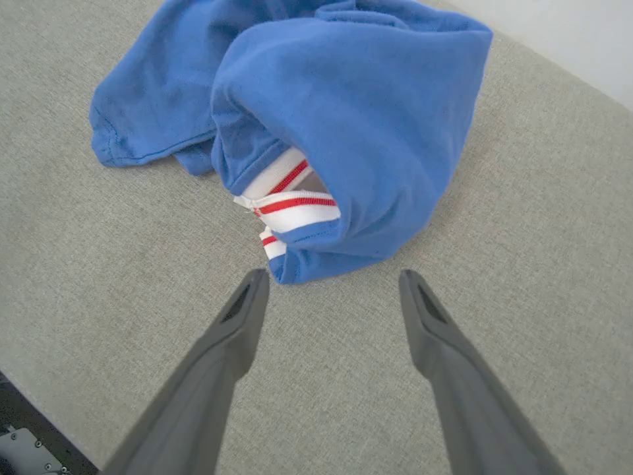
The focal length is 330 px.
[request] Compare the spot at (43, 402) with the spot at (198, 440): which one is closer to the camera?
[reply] spot at (198, 440)
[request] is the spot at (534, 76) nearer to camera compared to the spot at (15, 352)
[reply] no
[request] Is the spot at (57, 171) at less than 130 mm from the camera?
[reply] no
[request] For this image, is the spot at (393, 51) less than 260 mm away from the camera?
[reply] yes
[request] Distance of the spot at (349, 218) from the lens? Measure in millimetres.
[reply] 146
